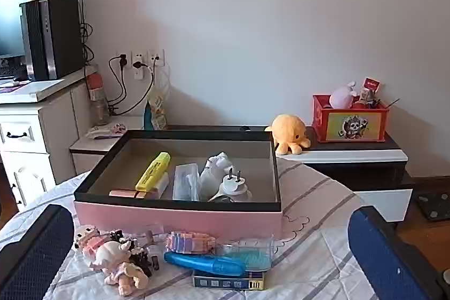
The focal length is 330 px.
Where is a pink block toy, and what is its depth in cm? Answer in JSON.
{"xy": [191, 242], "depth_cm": 35.9}
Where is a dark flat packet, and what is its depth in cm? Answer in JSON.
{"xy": [228, 282], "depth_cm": 32.4}
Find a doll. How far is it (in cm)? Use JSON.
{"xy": [121, 266], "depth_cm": 33.0}
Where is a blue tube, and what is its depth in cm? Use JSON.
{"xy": [207, 264], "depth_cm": 33.2}
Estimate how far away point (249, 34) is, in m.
1.508
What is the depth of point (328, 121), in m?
1.373
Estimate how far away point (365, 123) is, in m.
1.349
